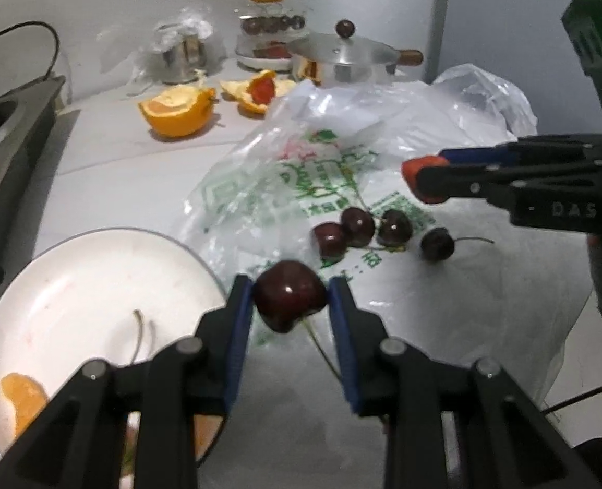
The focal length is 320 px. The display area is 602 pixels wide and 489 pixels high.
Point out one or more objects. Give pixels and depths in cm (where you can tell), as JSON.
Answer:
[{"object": "white plate", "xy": [82, 287], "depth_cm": 19.2}, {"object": "orange segment", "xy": [25, 397]}, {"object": "strawberry", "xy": [412, 170], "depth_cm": 17.8}, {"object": "dark red cherry", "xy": [289, 295], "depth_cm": 11.3}, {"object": "bag", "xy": [317, 173], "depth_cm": 28.8}]

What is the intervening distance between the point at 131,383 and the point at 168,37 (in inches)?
19.77

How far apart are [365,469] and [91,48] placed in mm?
685

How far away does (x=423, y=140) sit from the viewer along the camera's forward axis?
0.899 ft

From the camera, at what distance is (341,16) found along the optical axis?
60.8 cm

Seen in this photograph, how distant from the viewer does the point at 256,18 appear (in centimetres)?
43.2

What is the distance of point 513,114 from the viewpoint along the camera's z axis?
22.3 cm

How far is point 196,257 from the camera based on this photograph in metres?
0.185

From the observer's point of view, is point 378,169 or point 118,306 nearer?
point 118,306

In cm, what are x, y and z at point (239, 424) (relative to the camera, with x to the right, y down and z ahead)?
(-3.2, 9.8, 15.0)

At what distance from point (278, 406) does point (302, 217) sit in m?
0.137

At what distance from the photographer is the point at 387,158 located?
0.969ft

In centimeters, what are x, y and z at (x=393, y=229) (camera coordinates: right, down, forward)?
(6.8, -1.0, 23.0)

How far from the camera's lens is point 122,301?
190 mm

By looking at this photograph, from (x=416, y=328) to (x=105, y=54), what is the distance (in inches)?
25.17

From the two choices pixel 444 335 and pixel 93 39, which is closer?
pixel 444 335

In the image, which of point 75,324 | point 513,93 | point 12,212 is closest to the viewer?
point 75,324

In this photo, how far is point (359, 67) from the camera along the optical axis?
36.4 centimetres
